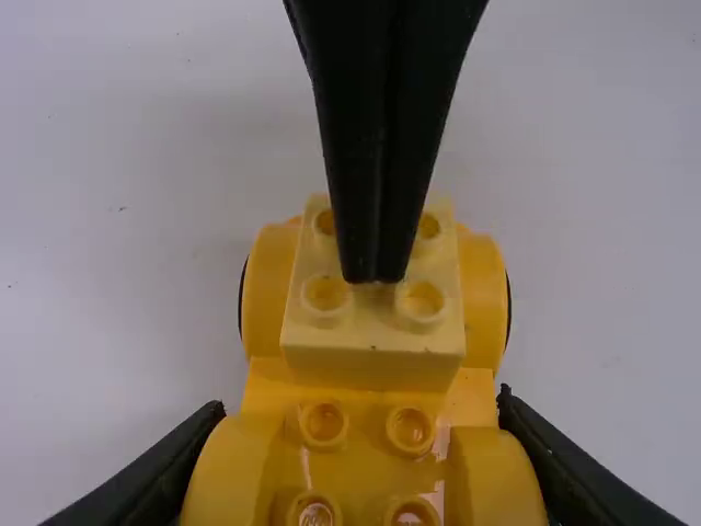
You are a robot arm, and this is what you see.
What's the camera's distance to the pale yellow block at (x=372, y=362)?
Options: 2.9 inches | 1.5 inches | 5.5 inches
2.9 inches

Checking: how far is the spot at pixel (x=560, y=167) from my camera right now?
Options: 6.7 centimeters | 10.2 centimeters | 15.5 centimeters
15.5 centimeters

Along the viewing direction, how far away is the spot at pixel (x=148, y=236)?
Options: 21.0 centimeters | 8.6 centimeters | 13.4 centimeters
13.4 centimeters

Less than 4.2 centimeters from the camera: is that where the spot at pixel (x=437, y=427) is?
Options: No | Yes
No

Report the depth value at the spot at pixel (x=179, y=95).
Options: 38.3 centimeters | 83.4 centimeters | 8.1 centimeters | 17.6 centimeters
17.6 centimeters

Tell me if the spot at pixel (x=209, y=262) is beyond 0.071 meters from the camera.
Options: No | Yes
Yes

